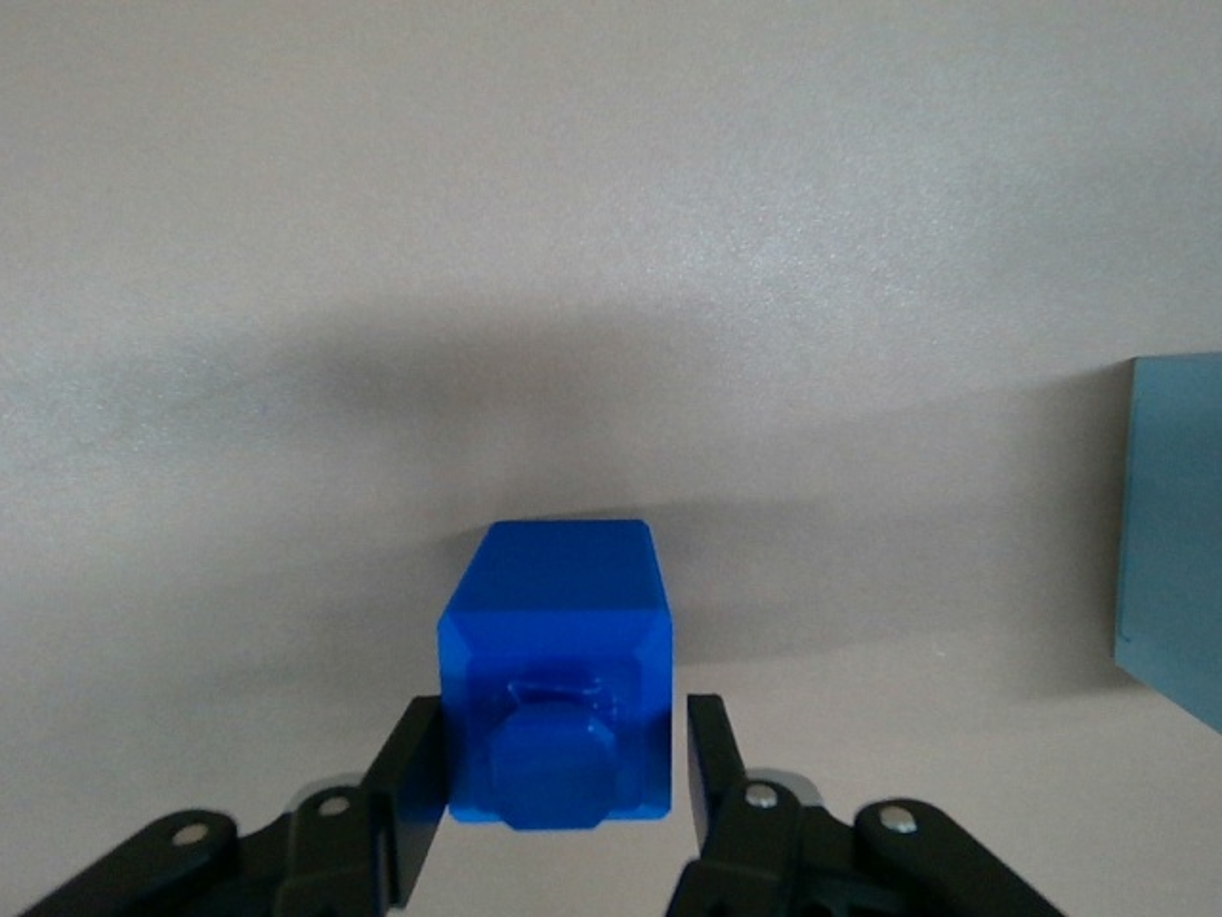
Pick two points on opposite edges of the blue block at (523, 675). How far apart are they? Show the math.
Actual span ≈ 4.4 cm
Opposite edges: (441, 677), (672, 672)
Span in pixels = √((672 − 441)² + (677 − 672)²) = 231 px
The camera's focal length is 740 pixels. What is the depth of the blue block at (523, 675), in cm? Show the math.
Distance = focal length × actual span ÷ span in pixels = 740 × 4.4 ÷ 231 = 14.1 cm
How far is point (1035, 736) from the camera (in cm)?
22.1
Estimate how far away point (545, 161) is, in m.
0.191
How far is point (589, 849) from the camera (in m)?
0.228
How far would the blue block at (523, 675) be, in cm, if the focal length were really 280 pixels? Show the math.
Distance = focal length × actual span ÷ span in pixels = 280 × 4.4 ÷ 231 = 5.3 cm
